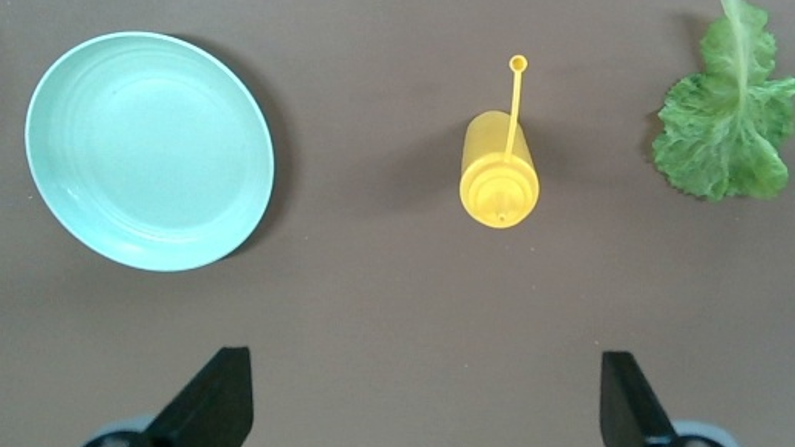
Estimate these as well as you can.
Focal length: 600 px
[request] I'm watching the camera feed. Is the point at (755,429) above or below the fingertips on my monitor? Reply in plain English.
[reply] In the image, the point at (755,429) is below the fingertips.
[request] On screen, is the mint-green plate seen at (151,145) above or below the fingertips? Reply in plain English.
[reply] In the photo, the mint-green plate seen at (151,145) is above the fingertips.
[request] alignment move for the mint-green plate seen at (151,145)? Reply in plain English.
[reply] To face the mint-green plate head-on, the hand should translate 25.2 cm to the left and 2.4 cm up.
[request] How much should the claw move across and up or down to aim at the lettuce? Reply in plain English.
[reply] To line the gripper up with the lettuce, it should move 21.4 cm to the right and 5.0 cm up.
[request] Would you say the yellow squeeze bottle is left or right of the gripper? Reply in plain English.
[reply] The yellow squeeze bottle is positioned to the gripper's right.
